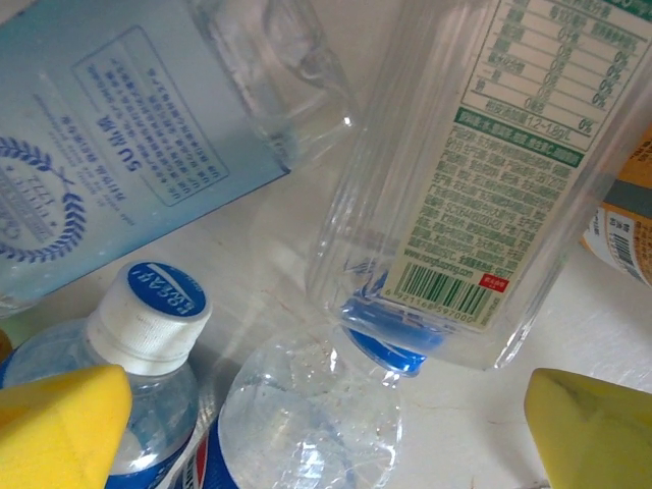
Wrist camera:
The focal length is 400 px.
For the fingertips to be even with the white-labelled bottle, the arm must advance 0.8cm.
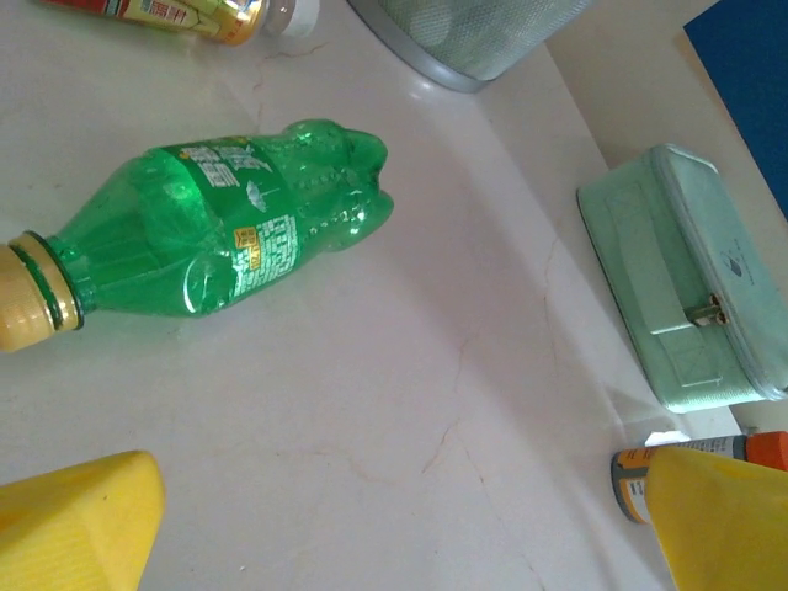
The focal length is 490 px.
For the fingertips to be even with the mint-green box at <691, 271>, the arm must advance 31.4cm.
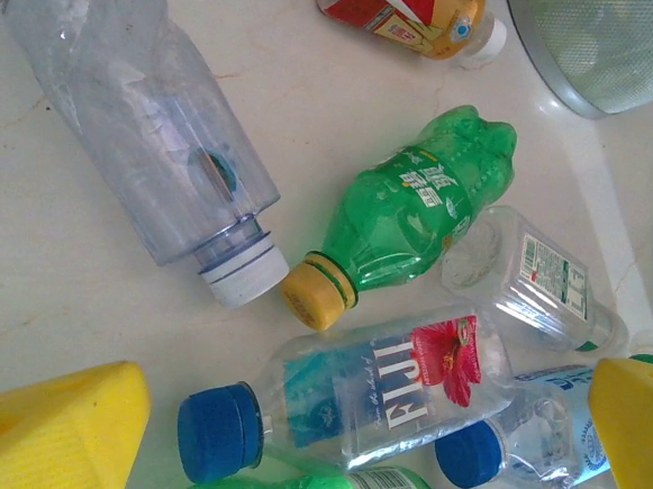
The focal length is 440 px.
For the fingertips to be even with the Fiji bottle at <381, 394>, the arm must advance 6.1cm.
